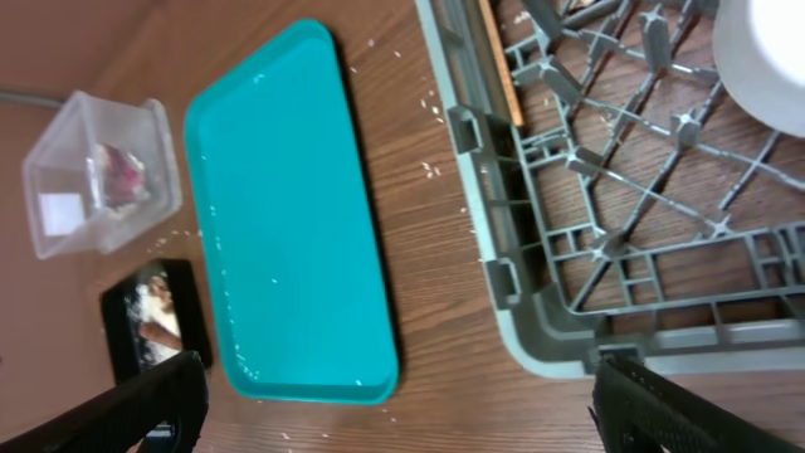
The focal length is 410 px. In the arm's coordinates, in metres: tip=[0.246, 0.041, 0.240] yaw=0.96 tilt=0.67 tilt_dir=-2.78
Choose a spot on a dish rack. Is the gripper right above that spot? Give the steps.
Dish rack: pixel (672, 293)
Going straight down, the gripper lands at: (581, 255)
Gap right in the image ≈ 0.056 m
Gap up in the image ≈ -0.022 m
Image right, in the arm's axes = (cos(yaw), sin(yaw)) = (cos(0.96), sin(0.96)) = (0.574, 0.819)
Image up, in the arm's axes = (-sin(yaw), cos(yaw)) = (-0.819, 0.574)
Move = gap right × image right + gap up × image up = 0.056 × (0.574, 0.819) + (-0.022) × (-0.819, 0.574) = (0.050, 0.033) m
New position = tip + move = (0.246, 0.041) + (0.050, 0.033) = (0.296, 0.074) m
Distance to move = √(0.050² + 0.033²) = 0.060 m
Lined up (within 0.02 m)? 0.060 ≥ 0.02, so no
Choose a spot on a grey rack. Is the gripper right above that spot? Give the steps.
Grey rack: pixel (557, 334)
Going straight down, the gripper lands at: (581, 255)
Gap right in the image ≈ -0.010 m
Gap up in the image ≈ -0.053 m
Image right, in the arm's axes = (cos(yaw), sin(yaw)) = (cos(0.96), sin(0.96)) = (0.574, 0.819)
Image up, in the arm's axes = (-sin(yaw), cos(yaw)) = (-0.819, 0.574)
Move = gap right × image right + gap up × image up = -0.010 × (0.574, 0.819) + (-0.053) × (-0.819, 0.574) = (0.038, -0.039) m
New position = tip + move = (0.246, 0.041) + (0.038, -0.039) = (0.284, 0.002) m
Distance to move = √(0.038² + (-0.039)²) = 0.054 m
Lined up (within 0.02 m)? 0.054 ≥ 0.02, so no
